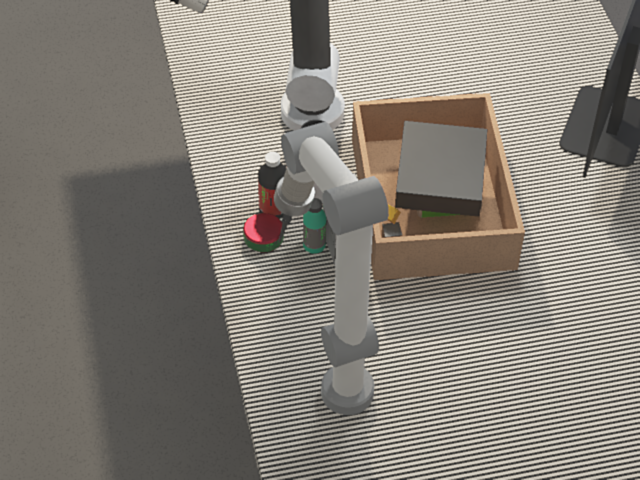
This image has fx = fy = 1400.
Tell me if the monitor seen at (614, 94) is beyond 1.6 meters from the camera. Yes.
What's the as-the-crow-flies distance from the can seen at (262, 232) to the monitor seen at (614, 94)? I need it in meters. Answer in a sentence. The distance separating the can seen at (262, 232) and the monitor seen at (614, 94) is roughly 0.83 meters.
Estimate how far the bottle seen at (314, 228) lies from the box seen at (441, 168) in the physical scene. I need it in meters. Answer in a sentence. The distance separating the box seen at (441, 168) and the bottle seen at (314, 228) is roughly 0.29 meters.
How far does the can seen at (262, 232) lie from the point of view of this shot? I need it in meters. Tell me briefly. The can seen at (262, 232) sits 2.91 meters from the camera.
